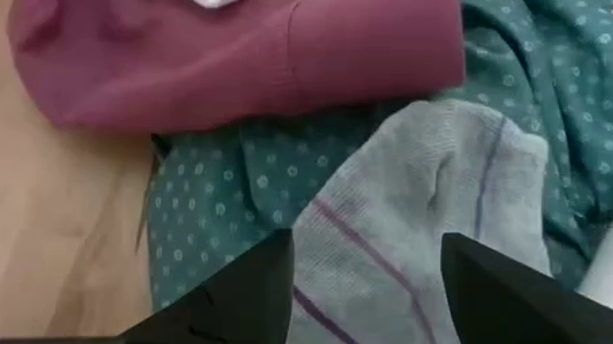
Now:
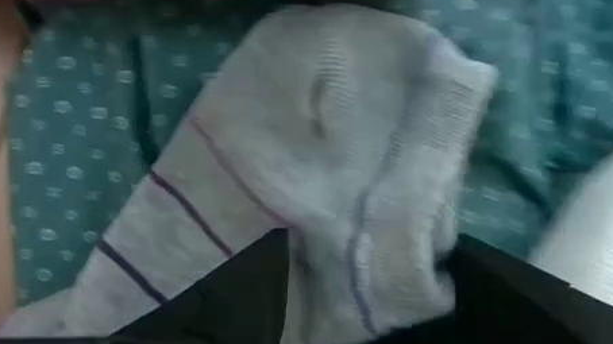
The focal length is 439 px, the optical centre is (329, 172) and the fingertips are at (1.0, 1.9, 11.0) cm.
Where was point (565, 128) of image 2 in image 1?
[589, 183]
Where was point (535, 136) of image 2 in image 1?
[562, 192]
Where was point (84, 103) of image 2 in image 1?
[205, 200]
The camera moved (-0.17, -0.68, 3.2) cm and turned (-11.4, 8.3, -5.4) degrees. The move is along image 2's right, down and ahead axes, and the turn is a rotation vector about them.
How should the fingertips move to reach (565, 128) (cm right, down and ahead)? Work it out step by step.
Same point in image 1: (589, 183)
Lens distortion: small
Without the rotation = (589, 183) rotated by (11.4, -8.3, 5.4) degrees = (513, 117)
Disparity in x = 513 - 565 = -52 px
Pixels from centre = 513 - 329 = 184 px
Depth = (focal length * move right - pixels from centre * move ahead) / disparity = (439 * (-0.17) - 184 * 3.2) / (-52) = (-74.63 - 588.8) / (-52) = -663.43 / (-52) = 12.8 cm
Right of the camera = (x - centre x) * depth / focal length = (565 - 329) * 12.8 / 439 = 6.9 cm
Down from the camera = (y - centre y) * depth / focal length = (128 - 172) * 12.8 / 439 = -1.3 cm
From the fingertips = (right, down, depth) - fingertips = (6.9, -1.3, 12.8) - (1.0, 1.9, 11.0) = (5.9, -3.2, 1.8) cm
Would the fingertips close on that exact spot? no
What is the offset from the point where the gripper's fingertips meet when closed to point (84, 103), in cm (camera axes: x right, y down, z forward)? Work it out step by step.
Same point in image 1: (205, 200)
Lens distortion: small
Without the rotation = (205, 200) rotated by (11.4, -8.3, 5.4) degrees = (133, 96)
Disparity in x = 133 - 84 = 49 px
Pixels from centre = 133 - 329 = -196 px
Depth = (focal length * move right - pixels from centre * move ahead) / disparity = (439 * (-0.17) - (-196) * 3.2) / 49 = (-74.63 - (-627.2)) / 49 = 552.57 / 49 = 11.3 cm
Right of the camera = (x - centre x) * depth / focal length = (84 - 329) * 11.3 / 439 = -6.3 cm
Down from the camera = (y - centre y) * depth / focal length = (103 - 172) * 11.3 / 439 = -1.8 cm
From the fingertips = (right, down, depth) - fingertips = (-6.3, -1.8, 11.3) - (1.0, 1.9, 11.0) = (-7.3, -3.7, 0.3) cm
Would the fingertips close on that exact spot? no
